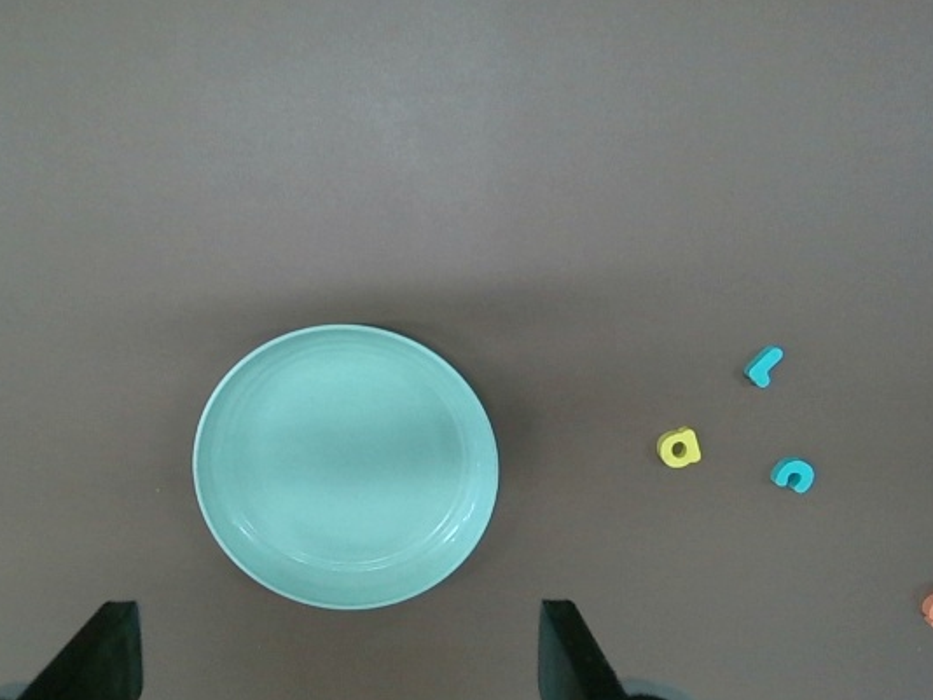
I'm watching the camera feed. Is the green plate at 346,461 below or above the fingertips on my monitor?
above
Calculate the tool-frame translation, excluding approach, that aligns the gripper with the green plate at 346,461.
16mm to the left, then 32mm down
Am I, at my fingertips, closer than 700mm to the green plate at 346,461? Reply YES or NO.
YES
